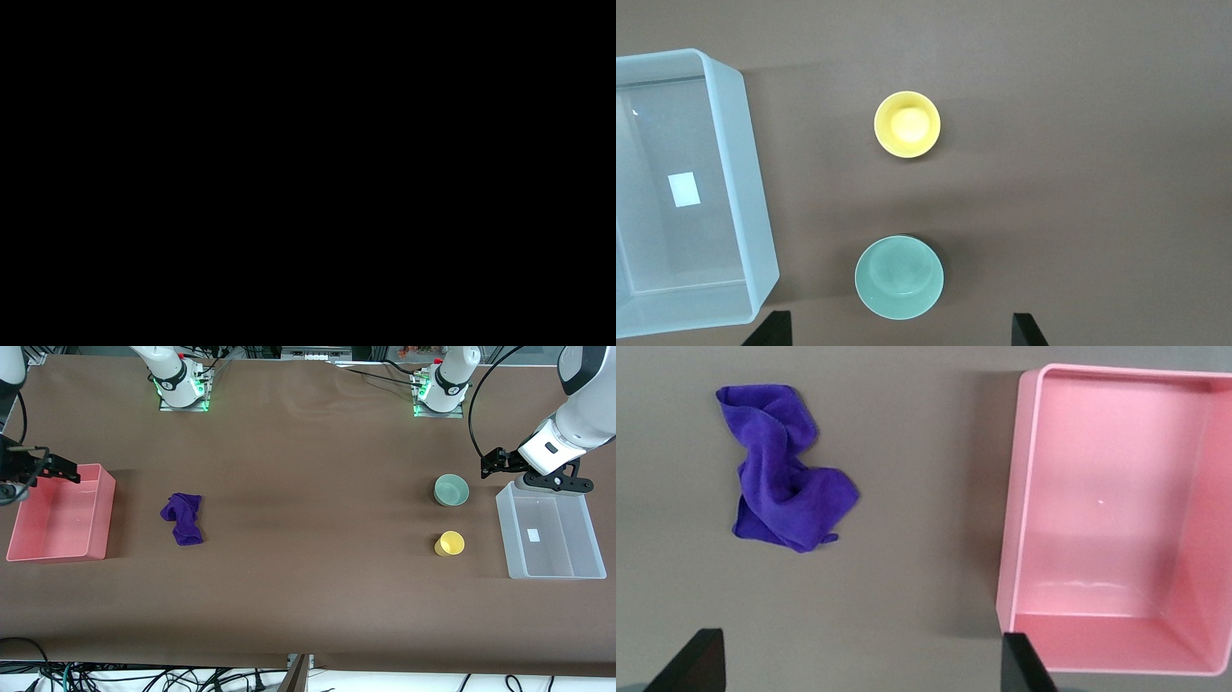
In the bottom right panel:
Prompt: Operator check: the cloth located at (785, 484) left or right of TCP?
Response: Left, no doubt.

Prompt: Are my fingertips within 150 mm of the pink bin located at (1018, 542)? (Y/N)
Response: N

Prompt: Where is the cloth located at (785, 484) vertically relative to where my hand is pointing, in the wrist camera image? Measure in mm.
Response: A correction of 3 mm up.

Prompt: How much further along its pointing direction must the tool tip go to reach the level of the cloth located at (785, 484)? Measure in mm.
Response: The cloth located at (785, 484): 355 mm.

